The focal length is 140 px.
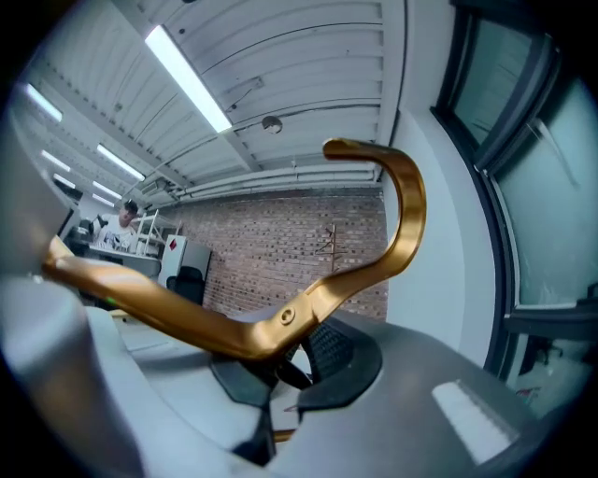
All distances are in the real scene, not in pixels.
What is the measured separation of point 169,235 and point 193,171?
1.40 metres

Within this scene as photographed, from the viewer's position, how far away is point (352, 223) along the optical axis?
170.9 cm

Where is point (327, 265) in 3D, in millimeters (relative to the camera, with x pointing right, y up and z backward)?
(309, -353, -1630)

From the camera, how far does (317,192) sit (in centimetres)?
197.3

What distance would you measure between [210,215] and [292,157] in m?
1.84

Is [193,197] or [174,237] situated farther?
[193,197]

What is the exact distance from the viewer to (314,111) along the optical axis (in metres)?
1.22

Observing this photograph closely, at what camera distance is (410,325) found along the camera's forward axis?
2.606 feet

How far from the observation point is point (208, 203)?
2.55 meters

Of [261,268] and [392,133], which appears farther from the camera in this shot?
[261,268]

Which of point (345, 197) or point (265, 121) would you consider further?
point (345, 197)

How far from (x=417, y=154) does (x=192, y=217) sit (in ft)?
11.94

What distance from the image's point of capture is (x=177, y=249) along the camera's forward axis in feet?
5.20

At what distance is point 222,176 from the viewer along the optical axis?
94.44 inches

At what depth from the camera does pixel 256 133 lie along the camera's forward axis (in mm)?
1527

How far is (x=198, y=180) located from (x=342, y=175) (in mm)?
2977

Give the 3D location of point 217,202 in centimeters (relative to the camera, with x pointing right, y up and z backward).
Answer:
(-163.9, 65.8, -248.0)

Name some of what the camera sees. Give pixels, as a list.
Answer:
- clothes hanger (187, 313)
- coat rack (332, 246)
